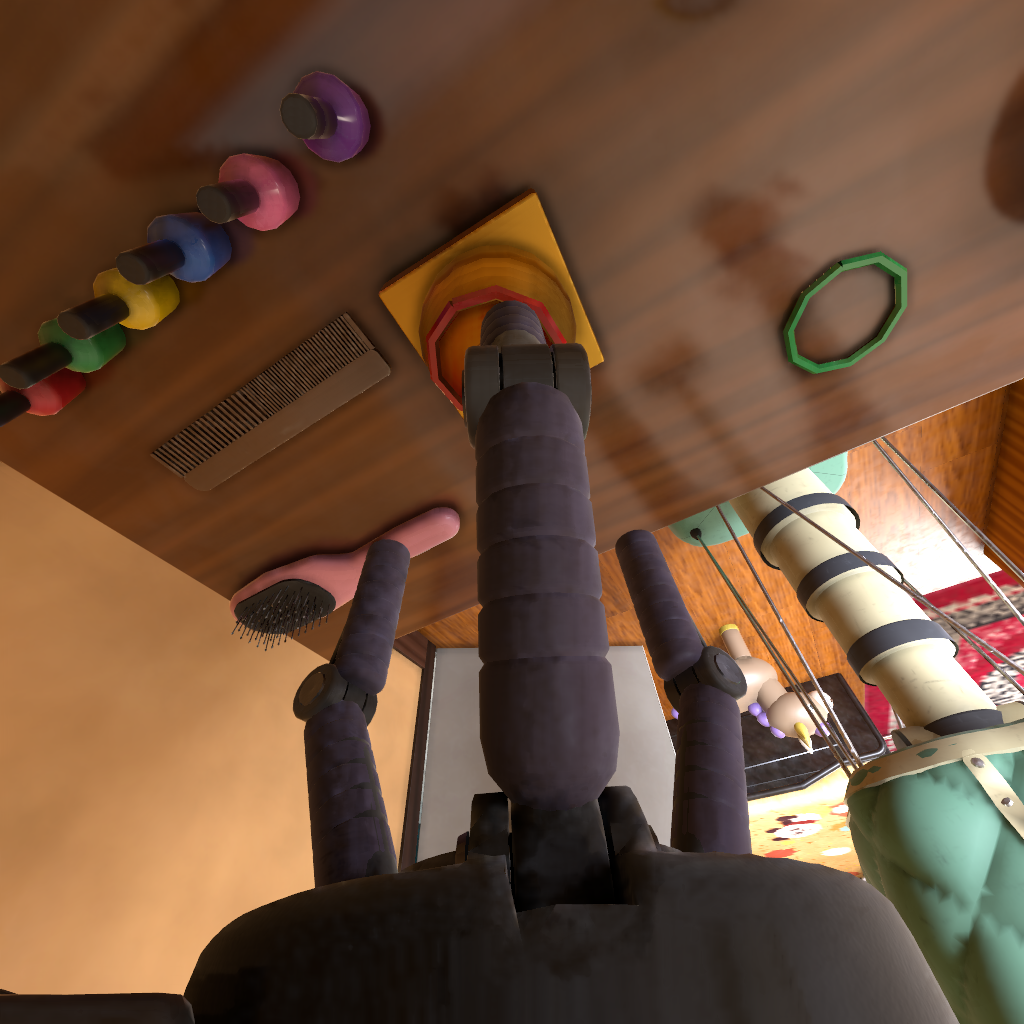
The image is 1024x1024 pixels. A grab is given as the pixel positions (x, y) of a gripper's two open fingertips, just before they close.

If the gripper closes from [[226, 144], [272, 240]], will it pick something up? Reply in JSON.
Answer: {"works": true}

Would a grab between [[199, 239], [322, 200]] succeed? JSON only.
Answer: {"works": true}

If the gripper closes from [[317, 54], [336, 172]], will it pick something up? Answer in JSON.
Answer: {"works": true}

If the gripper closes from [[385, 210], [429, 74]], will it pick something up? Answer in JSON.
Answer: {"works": false, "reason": "misses"}

